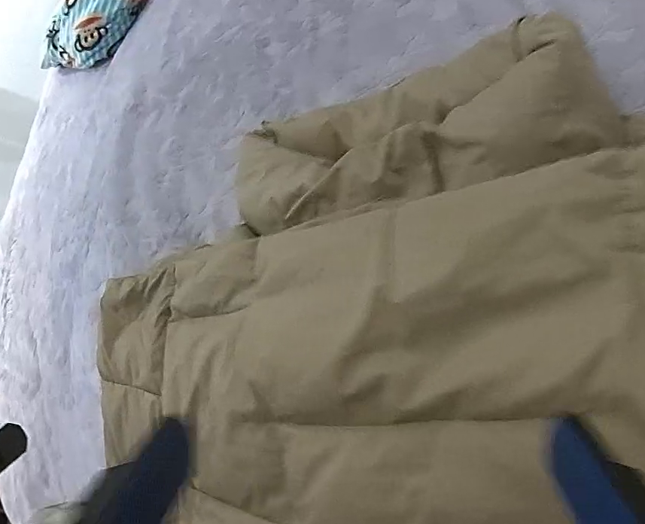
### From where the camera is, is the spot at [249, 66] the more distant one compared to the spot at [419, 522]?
yes

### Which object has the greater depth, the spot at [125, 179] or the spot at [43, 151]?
the spot at [43, 151]

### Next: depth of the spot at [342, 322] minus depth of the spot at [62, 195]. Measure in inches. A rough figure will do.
-18 inches

